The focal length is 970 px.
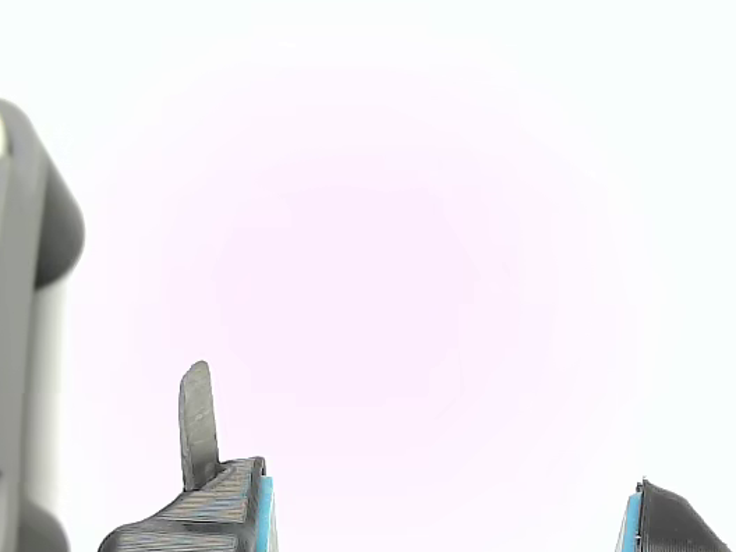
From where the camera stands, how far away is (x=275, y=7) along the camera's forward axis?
373mm

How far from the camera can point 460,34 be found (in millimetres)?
363

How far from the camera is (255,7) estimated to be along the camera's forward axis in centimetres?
37.4

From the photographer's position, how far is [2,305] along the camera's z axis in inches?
10.16

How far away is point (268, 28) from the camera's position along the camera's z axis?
0.368m

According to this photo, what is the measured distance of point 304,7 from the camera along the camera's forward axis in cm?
37.2

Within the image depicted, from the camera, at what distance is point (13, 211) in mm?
272
